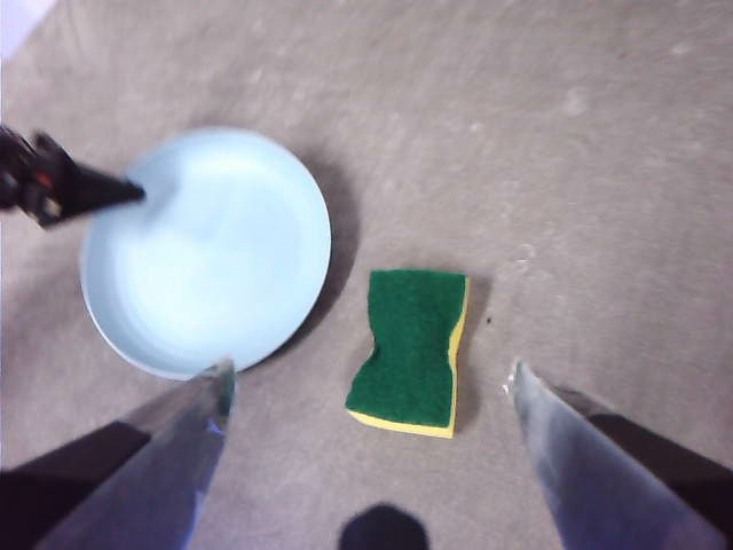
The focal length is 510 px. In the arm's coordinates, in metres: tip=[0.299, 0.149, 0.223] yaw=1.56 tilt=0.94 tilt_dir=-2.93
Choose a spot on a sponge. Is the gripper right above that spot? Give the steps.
Sponge: pixel (403, 389)
Where the gripper would land: (471, 492)
Error right in the picture: about -0.033 m
Error up in the picture: about 0.054 m
Picture right, in the arm's axes = (cos(yaw), sin(yaw)) = (cos(1.56), sin(1.56)) = (0.011, 1.000)
Picture up, in the arm's axes = (-sin(yaw), cos(yaw)) = (-1.000, 0.011)
Move = error right * picture right + error up * picture up = -0.033 * (0.011, 1.000) + 0.054 * (-1.000, 0.011) = (-0.054, -0.032) m
Target = tip + move = (0.299, 0.149) + (-0.054, -0.032) = (0.245, 0.117) m
Distance to move = sqrt((-0.054)^2 + (-0.032)^2) = 0.063 m
Lined up (within 0.02 m)? 0.063 >= 0.02, so no
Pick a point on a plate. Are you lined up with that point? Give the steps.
Plate: pixel (204, 272)
Where the gripper would land: (471, 492)
Error right in the picture: about -0.210 m
Error up in the picture: about 0.177 m
Picture right, in the arm's axes = (cos(yaw), sin(yaw)) = (cos(1.56), sin(1.56)) = (0.011, 1.000)
Picture up, in the arm's axes = (-sin(yaw), cos(yaw)) = (-1.000, 0.011)
Move = error right * picture right + error up * picture up = -0.210 * (0.011, 1.000) + 0.177 * (-1.000, 0.011) = (-0.179, -0.208) m
Target = tip + move = (0.299, 0.149) + (-0.179, -0.208) = (0.120, -0.059) m
Distance to move = sqrt((-0.179)^2 + (-0.208)^2) = 0.274 m
Lined up (within 0.02 m)? 0.274 >= 0.02, so no
